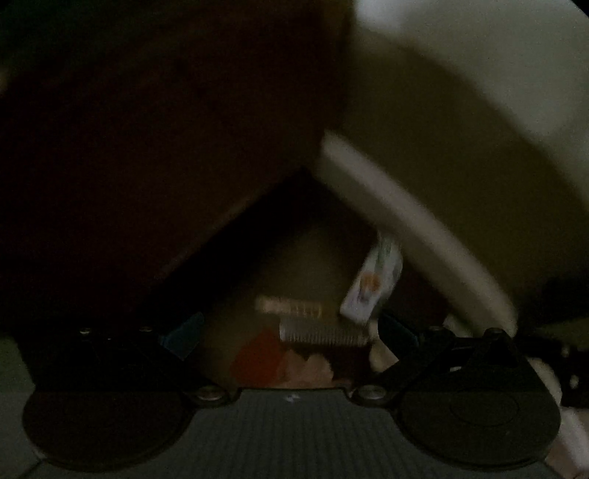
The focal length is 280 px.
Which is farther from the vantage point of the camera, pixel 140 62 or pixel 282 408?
pixel 140 62

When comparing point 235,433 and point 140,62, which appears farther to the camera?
point 140,62

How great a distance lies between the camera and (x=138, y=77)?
0.519ft

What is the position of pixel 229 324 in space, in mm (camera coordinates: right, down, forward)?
(-118, 142, 462)

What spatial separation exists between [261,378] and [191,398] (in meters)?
0.398

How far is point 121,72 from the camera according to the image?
0.467 ft

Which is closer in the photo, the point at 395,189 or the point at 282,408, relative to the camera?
the point at 282,408

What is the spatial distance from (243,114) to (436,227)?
387mm

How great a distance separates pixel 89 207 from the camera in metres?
0.200

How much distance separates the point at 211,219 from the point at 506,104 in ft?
1.428

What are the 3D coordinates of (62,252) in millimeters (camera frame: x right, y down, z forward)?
(-233, 9, 198)

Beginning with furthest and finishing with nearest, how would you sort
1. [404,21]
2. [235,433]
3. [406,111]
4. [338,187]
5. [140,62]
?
[338,187]
[406,111]
[404,21]
[140,62]
[235,433]

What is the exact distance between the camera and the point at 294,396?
0.063 m

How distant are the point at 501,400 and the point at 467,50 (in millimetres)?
356

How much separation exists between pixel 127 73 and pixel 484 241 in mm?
554

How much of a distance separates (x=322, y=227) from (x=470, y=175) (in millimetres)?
291

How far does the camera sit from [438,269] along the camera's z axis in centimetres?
48.8

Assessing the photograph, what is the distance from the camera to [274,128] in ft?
1.134

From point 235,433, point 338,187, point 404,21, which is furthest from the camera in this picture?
point 338,187

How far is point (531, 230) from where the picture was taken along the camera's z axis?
1.051 ft

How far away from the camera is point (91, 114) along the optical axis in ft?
0.478

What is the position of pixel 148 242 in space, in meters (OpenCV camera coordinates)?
(-0.183, -0.002, 0.305)

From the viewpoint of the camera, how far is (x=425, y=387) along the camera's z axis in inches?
2.39
